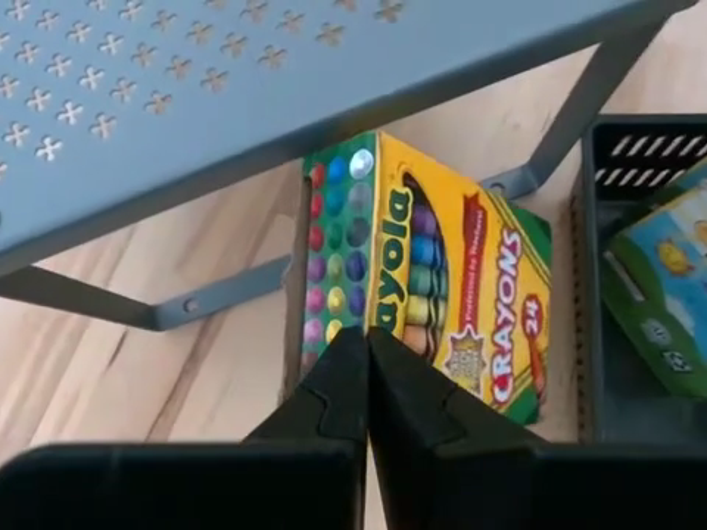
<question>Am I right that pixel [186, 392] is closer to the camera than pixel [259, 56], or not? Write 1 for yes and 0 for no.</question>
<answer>0</answer>
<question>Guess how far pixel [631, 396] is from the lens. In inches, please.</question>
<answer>approx. 9 inches</answer>
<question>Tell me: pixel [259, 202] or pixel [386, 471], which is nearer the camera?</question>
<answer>pixel [386, 471]</answer>
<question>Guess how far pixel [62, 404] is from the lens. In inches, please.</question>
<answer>approx. 10 inches</answer>
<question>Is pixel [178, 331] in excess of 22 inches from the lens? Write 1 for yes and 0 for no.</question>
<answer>0</answer>
